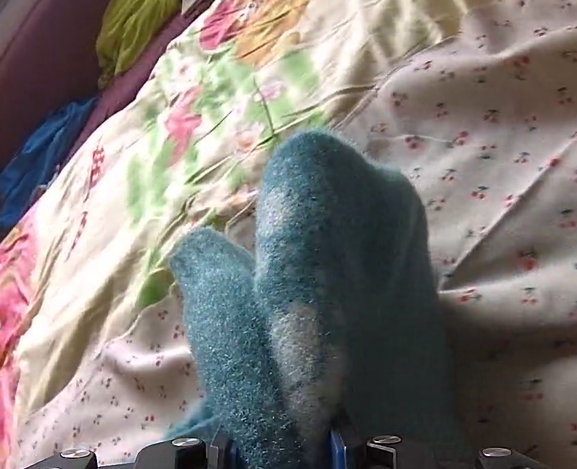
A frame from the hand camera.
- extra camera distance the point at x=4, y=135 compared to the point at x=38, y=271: 0.954 metres
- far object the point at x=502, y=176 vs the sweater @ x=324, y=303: The point at x=502, y=176
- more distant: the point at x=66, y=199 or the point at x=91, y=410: The point at x=66, y=199
